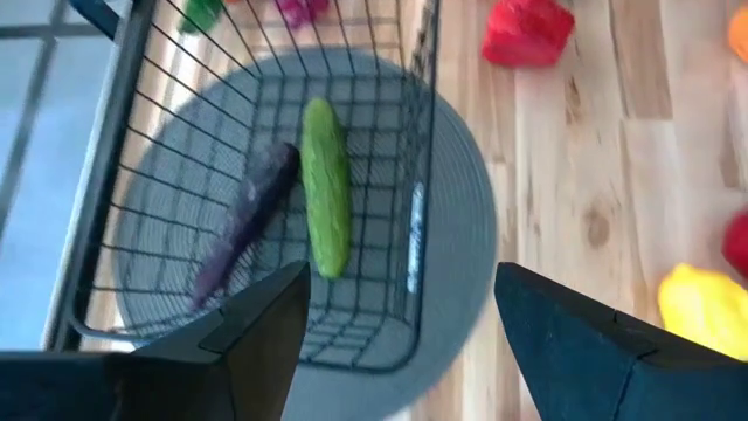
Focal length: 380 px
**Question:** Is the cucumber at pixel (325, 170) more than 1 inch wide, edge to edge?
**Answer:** yes

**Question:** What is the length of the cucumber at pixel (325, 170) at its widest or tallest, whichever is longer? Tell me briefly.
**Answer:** Around 6.4 inches, longest side.

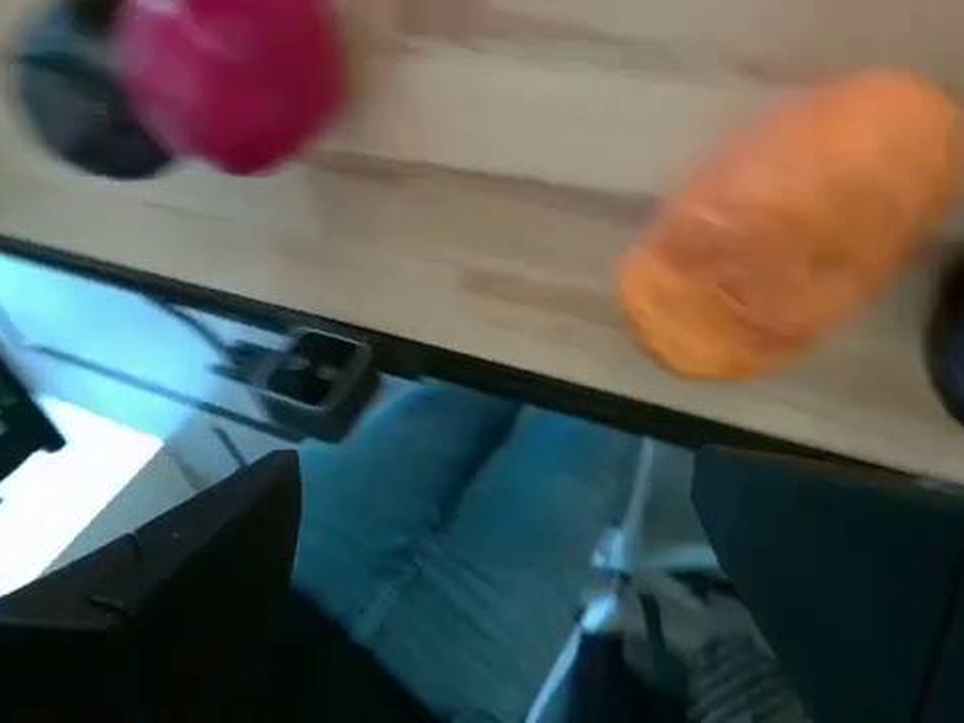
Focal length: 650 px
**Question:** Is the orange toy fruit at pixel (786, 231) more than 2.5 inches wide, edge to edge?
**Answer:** no

